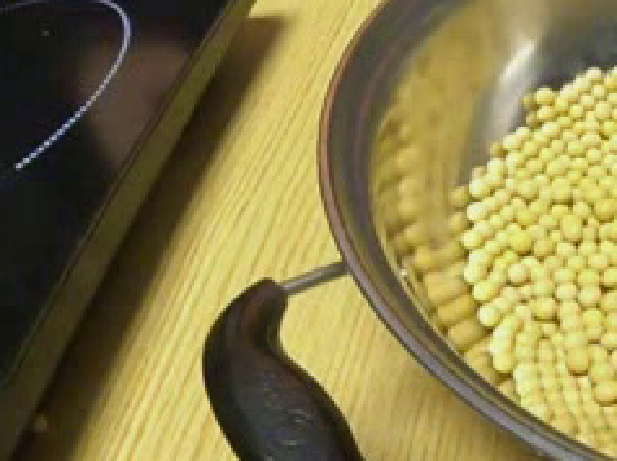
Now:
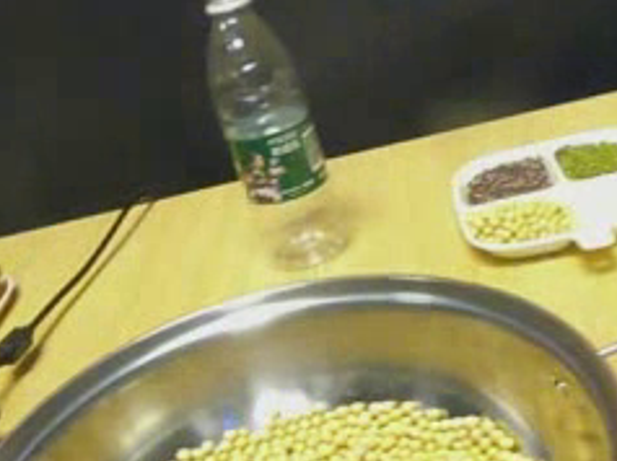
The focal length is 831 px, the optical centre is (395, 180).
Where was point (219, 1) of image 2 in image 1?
out of view
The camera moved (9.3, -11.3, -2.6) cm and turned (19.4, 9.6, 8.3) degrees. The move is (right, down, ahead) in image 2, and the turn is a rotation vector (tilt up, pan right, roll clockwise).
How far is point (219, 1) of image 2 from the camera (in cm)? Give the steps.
Same point in image 1: out of view, so can't triangulate
Estimated depth ≈ 52.2 cm
